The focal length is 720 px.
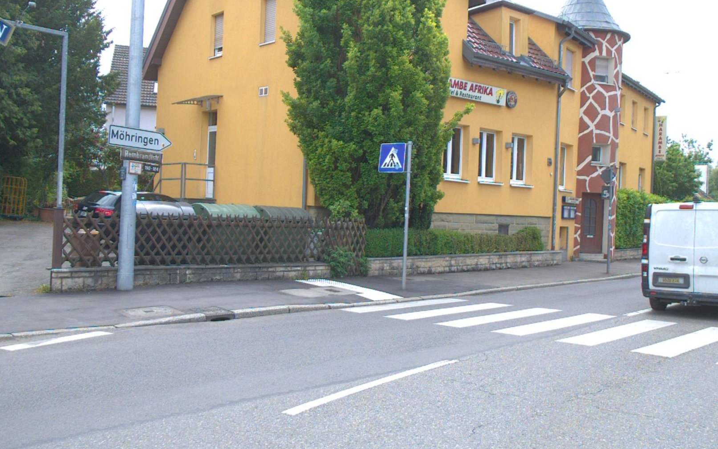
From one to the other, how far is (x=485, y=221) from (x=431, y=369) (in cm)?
1526

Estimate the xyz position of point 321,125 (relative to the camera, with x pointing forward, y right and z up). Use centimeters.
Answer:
(1673, -87, 220)

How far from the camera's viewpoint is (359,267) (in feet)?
54.7

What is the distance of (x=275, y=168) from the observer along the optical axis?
19579mm

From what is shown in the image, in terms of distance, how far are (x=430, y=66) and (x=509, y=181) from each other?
24.2 feet

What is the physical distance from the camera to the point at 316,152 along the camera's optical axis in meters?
16.9

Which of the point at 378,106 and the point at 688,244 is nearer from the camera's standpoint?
the point at 688,244

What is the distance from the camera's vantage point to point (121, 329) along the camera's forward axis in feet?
31.2

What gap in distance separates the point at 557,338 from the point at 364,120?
7.65 m

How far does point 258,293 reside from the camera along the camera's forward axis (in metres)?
12.7

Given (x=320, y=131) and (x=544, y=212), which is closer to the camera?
(x=320, y=131)

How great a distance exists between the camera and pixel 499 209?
75.1 ft

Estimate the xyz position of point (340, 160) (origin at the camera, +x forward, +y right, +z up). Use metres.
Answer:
(16.68, -0.44, 1.40)

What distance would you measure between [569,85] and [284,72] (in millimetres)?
10288

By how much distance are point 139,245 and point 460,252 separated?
10386 mm

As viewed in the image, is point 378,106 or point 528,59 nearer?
point 378,106

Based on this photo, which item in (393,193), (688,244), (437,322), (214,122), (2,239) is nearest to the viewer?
(437,322)

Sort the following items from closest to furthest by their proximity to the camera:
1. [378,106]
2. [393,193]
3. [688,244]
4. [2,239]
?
[688,244] < [378,106] < [393,193] < [2,239]

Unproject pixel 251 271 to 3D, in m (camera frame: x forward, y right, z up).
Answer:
(14.22, -2.13, -0.88)

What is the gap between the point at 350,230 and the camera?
647 inches

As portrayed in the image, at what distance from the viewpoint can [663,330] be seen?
11.0 meters

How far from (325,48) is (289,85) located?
2.69m

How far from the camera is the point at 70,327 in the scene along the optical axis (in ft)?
30.7
